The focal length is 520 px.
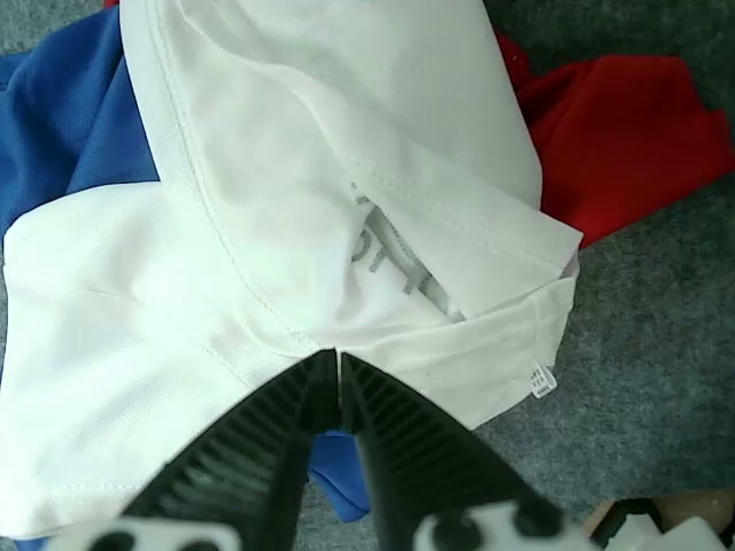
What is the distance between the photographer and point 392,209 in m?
0.171

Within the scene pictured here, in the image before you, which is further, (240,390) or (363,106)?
(240,390)

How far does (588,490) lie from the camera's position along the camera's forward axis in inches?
9.49

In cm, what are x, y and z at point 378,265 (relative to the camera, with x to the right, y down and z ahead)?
(0.4, -0.4, 17.4)

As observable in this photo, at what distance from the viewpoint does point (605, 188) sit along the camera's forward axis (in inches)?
7.24

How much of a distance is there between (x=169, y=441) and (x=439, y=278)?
0.120 m

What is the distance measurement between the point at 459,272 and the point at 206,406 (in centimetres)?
11.0

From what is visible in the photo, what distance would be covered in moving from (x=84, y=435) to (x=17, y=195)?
93 mm

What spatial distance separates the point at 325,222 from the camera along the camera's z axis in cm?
17.3

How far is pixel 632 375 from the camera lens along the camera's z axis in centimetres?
22.8

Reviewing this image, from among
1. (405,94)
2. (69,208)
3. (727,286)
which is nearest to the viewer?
(405,94)

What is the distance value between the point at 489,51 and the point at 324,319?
0.334 feet

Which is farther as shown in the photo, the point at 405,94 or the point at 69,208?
the point at 69,208

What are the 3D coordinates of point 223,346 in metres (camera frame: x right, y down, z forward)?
(-0.054, 0.026, 0.197)

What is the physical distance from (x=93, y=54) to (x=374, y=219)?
4.57 inches

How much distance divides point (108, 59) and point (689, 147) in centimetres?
20.9

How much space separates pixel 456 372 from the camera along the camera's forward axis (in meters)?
0.194

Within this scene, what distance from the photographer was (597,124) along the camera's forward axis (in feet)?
0.584

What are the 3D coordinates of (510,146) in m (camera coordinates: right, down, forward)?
(0.046, -0.042, 0.167)

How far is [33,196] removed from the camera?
192 millimetres

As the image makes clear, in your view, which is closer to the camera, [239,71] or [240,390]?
[239,71]

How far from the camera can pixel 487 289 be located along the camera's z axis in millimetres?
173

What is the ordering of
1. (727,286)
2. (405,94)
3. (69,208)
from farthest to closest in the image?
(727,286) → (69,208) → (405,94)
